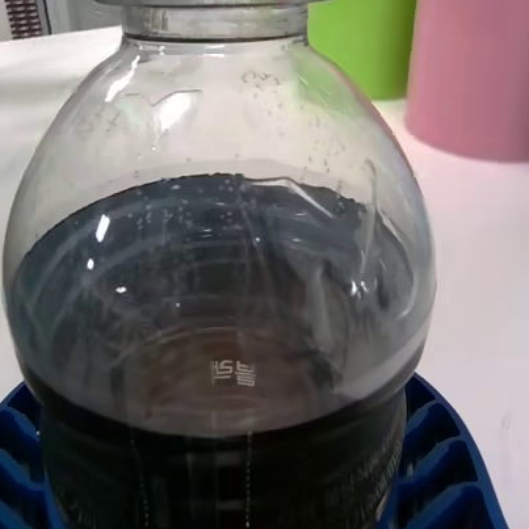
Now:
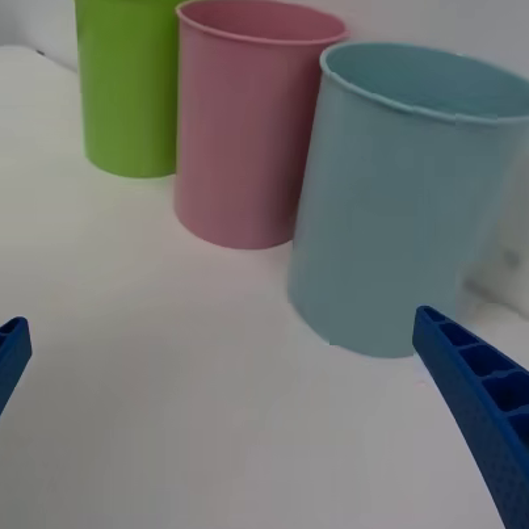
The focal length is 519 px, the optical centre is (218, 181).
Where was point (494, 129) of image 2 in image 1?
out of view
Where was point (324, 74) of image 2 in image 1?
out of view
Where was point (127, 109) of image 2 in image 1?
[355, 17]
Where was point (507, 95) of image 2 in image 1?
out of view
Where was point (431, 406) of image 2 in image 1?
out of view
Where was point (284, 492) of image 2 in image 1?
out of view
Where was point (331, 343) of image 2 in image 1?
out of view
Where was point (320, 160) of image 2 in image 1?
out of view
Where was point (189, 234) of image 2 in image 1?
[425, 145]
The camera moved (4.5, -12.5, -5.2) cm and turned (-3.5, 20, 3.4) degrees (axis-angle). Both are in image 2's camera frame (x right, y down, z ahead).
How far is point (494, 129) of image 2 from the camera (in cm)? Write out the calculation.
Match in image 1: out of view, so can't triangulate
Depth ≈ 31.6 cm
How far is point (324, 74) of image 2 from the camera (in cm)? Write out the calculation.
Match in image 1: out of view, so can't triangulate
Depth ≈ 37.3 cm
